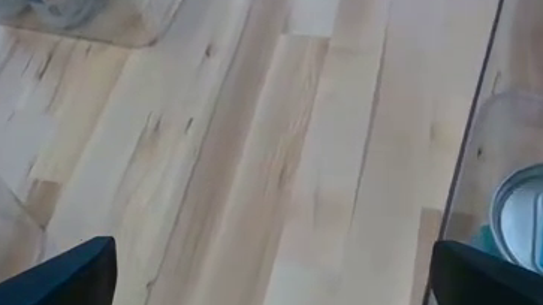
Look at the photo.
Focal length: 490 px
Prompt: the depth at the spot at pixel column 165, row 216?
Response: Maybe 34.5cm.

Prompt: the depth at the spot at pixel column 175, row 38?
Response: Maybe 44.2cm.

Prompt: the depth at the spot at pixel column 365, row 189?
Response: Maybe 34.1cm.

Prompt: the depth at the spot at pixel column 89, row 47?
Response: Maybe 44.9cm.

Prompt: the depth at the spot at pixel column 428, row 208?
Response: Maybe 32.9cm.

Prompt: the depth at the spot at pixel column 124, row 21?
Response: Maybe 45.8cm.

